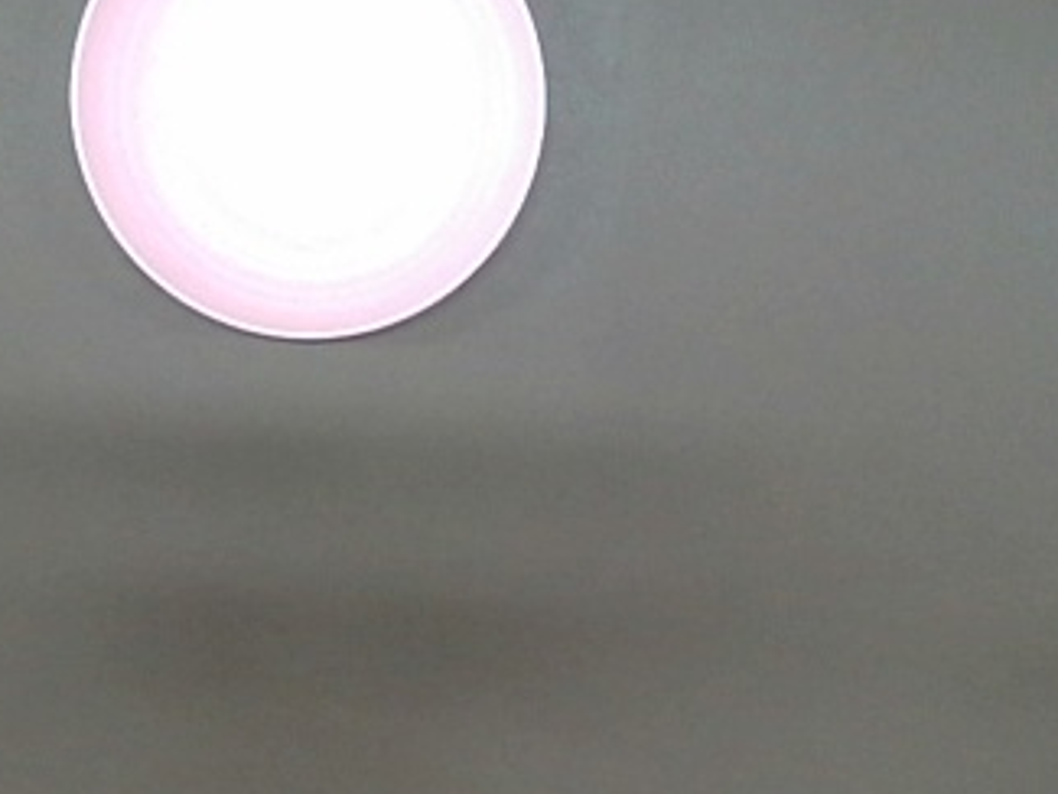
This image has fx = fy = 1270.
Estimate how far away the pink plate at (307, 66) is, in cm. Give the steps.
Actual span ~ 19.5 cm
Edges: (73, 97), (542, 97)
Span in the image = 542 - 73 = 469 px
Depth = focal length * actual span / span in the image = 1270 * 19.5 / 469 = 52.8 cm
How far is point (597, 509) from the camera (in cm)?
57.7
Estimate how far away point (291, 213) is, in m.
0.547
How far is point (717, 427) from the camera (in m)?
0.572
